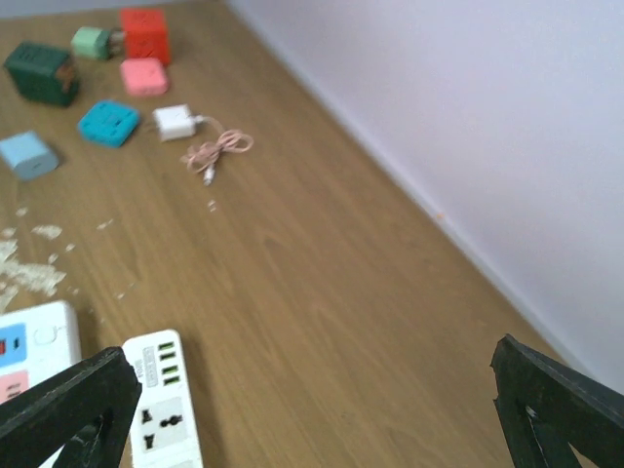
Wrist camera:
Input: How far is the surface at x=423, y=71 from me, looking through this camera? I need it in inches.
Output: 18.3 inches
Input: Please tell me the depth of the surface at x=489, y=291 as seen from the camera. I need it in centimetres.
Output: 49.1 centimetres
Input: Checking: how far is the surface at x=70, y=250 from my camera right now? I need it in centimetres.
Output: 40.1 centimetres
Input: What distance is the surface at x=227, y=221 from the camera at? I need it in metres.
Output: 0.464 metres
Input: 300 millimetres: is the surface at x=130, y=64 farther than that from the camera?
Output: Yes
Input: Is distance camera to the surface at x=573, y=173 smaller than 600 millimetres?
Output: Yes
